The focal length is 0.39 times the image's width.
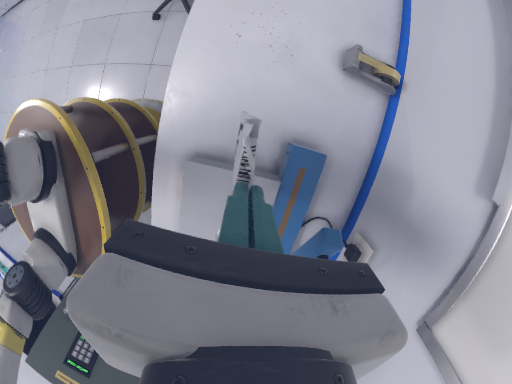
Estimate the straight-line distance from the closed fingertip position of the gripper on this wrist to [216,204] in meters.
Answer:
0.247

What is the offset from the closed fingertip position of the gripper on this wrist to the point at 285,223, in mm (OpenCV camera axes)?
(75, 68, 260)

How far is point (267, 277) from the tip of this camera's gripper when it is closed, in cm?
12.6

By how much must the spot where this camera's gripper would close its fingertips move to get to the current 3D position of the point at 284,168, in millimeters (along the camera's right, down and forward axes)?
(67, -52, 222)

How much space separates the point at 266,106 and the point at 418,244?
15.87 inches

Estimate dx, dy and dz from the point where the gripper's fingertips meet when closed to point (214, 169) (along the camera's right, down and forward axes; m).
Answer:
(-0.074, -0.048, 0.206)

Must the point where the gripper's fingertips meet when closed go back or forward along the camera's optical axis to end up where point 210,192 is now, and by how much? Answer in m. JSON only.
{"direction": "forward", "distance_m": 0.224}

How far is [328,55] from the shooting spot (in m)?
0.356

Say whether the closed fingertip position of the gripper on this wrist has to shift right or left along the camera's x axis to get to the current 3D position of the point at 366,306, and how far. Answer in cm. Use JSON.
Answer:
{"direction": "right", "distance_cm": 4.8}

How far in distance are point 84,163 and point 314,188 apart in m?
0.510

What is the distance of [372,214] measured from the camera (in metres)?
0.413

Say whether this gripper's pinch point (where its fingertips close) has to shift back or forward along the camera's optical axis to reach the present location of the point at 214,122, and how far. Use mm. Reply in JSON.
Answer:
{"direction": "forward", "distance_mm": 219}

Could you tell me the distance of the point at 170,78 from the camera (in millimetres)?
360

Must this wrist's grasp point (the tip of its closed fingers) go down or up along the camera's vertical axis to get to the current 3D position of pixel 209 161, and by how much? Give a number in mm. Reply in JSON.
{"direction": "up", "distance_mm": 68}

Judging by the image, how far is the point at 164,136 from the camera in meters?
0.407

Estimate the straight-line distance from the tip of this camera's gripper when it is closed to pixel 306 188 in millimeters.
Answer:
259

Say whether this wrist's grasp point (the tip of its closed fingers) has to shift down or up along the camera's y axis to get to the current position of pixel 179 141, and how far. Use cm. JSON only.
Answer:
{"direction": "up", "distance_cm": 11.5}

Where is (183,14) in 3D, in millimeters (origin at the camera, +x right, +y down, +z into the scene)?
(-460, -1127, 857)

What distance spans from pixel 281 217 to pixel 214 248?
0.378 meters

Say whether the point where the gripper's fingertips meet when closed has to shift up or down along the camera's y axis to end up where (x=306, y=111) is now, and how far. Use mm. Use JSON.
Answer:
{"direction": "up", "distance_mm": 179}
